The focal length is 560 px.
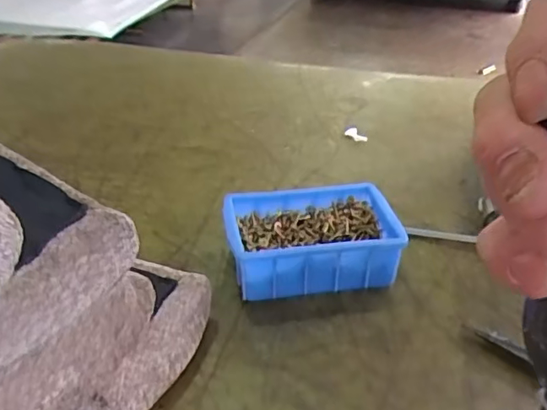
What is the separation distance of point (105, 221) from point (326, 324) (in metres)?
0.24

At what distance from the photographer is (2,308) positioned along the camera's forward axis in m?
0.21

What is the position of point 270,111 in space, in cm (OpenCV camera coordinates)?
(-0.4, -12.9, 76.9)

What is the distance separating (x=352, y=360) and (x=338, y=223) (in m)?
0.13

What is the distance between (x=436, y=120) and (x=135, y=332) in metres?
0.54

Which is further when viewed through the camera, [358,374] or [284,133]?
[284,133]

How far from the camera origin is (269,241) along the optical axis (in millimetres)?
481

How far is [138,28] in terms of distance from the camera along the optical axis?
2.67m

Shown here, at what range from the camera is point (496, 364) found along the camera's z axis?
1.328 feet

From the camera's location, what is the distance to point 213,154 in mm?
653

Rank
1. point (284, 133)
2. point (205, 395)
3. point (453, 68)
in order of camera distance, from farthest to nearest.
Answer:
point (453, 68) > point (284, 133) > point (205, 395)

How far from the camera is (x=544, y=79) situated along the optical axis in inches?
5.67

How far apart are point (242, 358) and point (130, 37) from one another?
2.52 meters

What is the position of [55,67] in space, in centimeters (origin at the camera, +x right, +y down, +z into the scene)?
(-32.6, -20.5, 83.2)

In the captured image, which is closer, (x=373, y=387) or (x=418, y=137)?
(x=373, y=387)

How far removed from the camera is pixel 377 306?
44.9 cm

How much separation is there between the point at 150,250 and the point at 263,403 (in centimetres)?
18.1

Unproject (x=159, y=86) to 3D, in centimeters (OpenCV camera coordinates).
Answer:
(-16.5, -17.1, 80.5)

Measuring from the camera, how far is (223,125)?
716mm

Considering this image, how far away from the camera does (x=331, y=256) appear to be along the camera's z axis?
0.44 meters

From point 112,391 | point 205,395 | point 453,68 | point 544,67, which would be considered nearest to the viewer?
point 544,67

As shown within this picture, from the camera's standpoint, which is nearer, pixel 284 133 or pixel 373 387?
pixel 373 387

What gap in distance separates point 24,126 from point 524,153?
0.65 m
